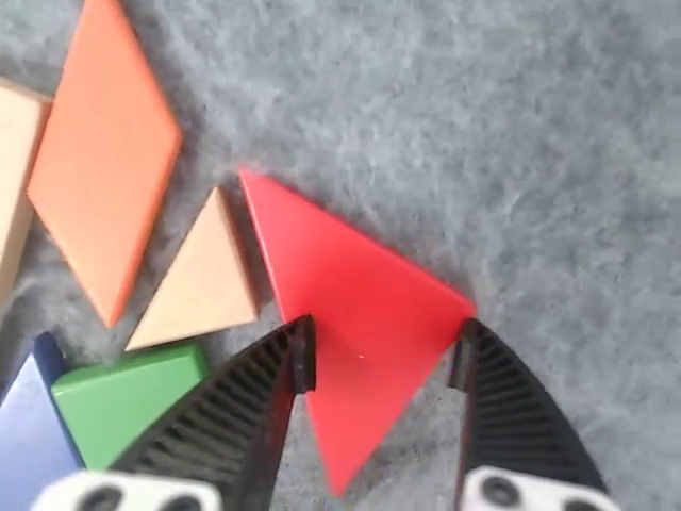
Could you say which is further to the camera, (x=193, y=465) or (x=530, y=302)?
(x=530, y=302)

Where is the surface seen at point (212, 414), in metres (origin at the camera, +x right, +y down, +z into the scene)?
(-0.022, 0.030, 0.088)

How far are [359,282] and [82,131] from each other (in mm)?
70

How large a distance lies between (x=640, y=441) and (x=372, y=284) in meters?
0.10

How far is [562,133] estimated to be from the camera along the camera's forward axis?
122 millimetres

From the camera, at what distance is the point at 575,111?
0.12 metres

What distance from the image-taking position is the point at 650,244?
0.13 metres

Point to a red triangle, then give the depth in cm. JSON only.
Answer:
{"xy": [356, 309], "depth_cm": 12.0}

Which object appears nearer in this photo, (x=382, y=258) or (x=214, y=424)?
(x=214, y=424)

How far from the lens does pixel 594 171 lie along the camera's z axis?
0.12m

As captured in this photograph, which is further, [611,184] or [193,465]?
[611,184]

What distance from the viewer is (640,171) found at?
125mm

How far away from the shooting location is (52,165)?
0.345 feet

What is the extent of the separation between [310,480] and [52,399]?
0.07 metres

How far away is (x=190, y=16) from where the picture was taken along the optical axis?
0.11 m

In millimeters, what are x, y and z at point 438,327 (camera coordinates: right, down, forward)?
(26, 19, 122)

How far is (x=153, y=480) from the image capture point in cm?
7.3
